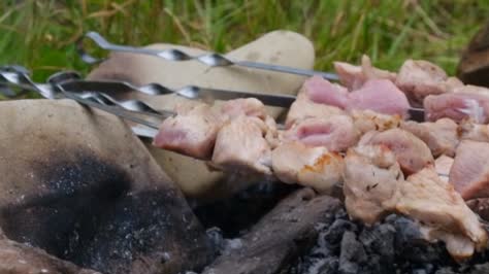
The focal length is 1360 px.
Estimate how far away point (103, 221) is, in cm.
103.7
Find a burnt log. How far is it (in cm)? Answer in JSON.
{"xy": [274, 241], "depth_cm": 109.2}
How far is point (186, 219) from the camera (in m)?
1.085
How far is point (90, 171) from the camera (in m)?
1.031
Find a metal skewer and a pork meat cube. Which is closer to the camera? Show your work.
Metal skewer: at (186, 57), depth ≈ 121.0 cm
Pork meat cube: at (442, 212), depth ≈ 91.7 cm
Comparison: 91.7 < 121.0
Closer: pork meat cube
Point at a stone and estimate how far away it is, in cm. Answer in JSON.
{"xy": [209, 78], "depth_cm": 126.0}
